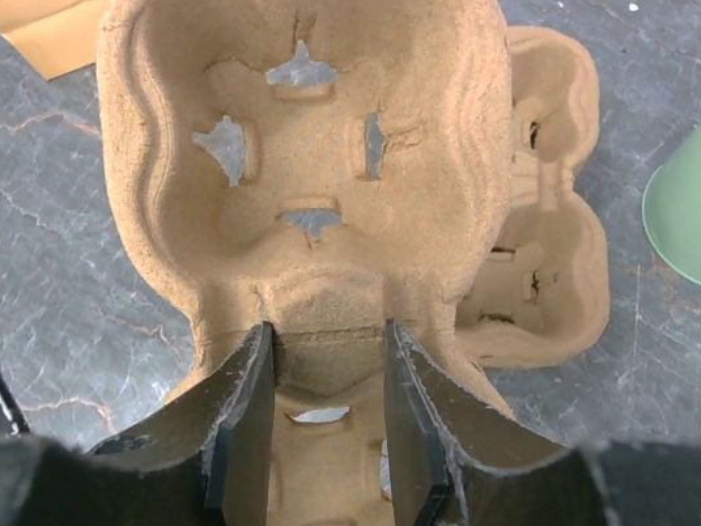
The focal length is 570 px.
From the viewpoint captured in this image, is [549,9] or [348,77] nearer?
[348,77]

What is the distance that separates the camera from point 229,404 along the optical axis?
0.297ft

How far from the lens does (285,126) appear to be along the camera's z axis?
0.178 metres

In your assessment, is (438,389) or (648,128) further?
(648,128)

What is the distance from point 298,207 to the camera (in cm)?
17.9

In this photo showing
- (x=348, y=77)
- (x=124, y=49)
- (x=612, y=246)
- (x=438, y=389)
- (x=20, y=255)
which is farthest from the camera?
(x=20, y=255)

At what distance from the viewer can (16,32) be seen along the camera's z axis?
0.434 metres

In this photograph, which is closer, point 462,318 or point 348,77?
point 348,77

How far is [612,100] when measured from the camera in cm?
42.6

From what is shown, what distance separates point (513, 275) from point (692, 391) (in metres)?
0.134

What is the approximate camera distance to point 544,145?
1.225ft

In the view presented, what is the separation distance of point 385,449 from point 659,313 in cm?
28.6

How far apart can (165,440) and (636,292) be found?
1.218 feet

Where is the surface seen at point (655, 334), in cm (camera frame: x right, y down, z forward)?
(19.8, 4.6, 36.8)

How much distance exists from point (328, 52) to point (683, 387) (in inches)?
12.59

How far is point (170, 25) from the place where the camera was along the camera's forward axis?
14.3cm

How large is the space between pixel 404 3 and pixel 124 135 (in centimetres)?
8.1

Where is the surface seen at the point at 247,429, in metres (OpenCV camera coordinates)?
(-0.015, 0.025, 0.084)

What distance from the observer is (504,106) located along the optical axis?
152 millimetres

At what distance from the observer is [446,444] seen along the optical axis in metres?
0.074

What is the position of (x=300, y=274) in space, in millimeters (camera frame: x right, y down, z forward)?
(-13, 3, 149)

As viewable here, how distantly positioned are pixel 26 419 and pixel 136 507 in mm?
410

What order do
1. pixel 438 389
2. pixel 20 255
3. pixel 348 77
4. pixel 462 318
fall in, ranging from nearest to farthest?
pixel 438 389, pixel 348 77, pixel 462 318, pixel 20 255
